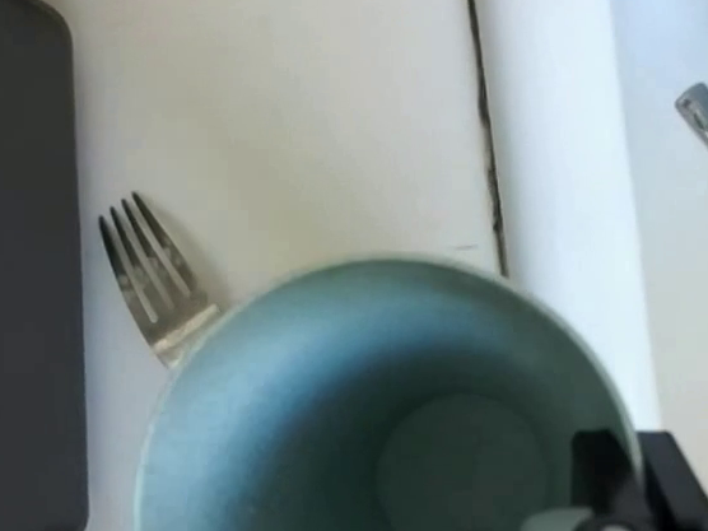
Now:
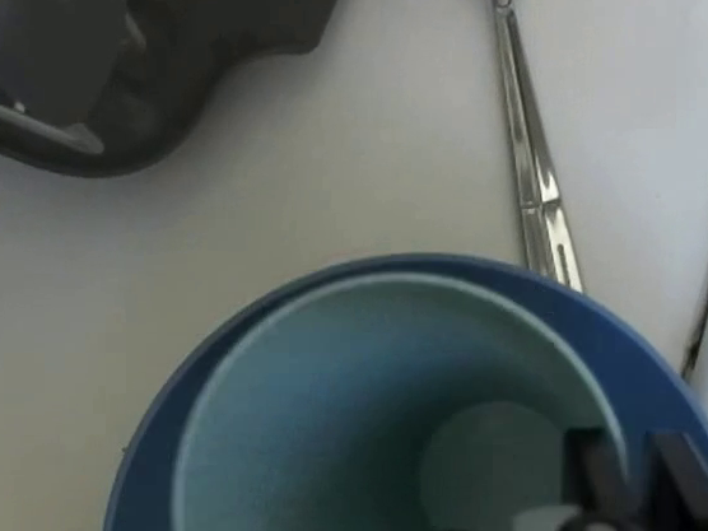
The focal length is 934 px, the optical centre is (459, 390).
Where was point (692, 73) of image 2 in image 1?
hidden
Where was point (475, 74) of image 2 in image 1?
hidden
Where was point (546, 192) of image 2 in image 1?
out of view
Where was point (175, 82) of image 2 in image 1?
out of view
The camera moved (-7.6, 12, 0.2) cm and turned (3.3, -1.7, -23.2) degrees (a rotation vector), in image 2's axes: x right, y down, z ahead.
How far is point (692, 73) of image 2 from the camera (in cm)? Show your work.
In image 1: hidden, so can't triangulate
Estimated depth ≈ 31.2 cm
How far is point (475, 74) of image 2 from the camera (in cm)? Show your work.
In image 1: hidden, so can't triangulate
Estimated depth ≈ 31.7 cm
